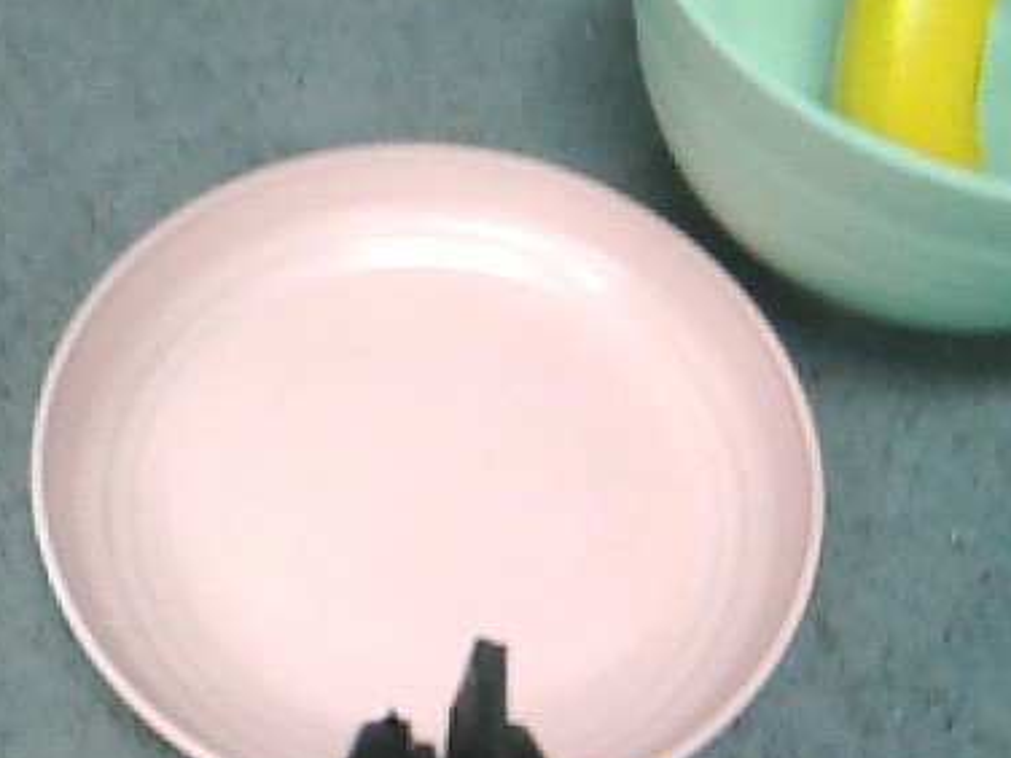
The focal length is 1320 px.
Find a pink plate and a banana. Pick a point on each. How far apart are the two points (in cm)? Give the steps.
Pink plate: pixel (407, 401), depth ≈ 36.7 cm
Banana: pixel (920, 6), depth ≈ 37.8 cm
Gap in the image plane ≈ 18.5 cm
Depth gap = 37.8 − 36.7 = 1.1 cm
Straight-line distance = √(gap in the image plane² + depth gap²) = √(18.5² + 1.1²) = 18.5 cm
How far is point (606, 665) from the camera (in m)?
0.330
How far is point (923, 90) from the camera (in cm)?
37.7
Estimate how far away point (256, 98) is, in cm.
43.1
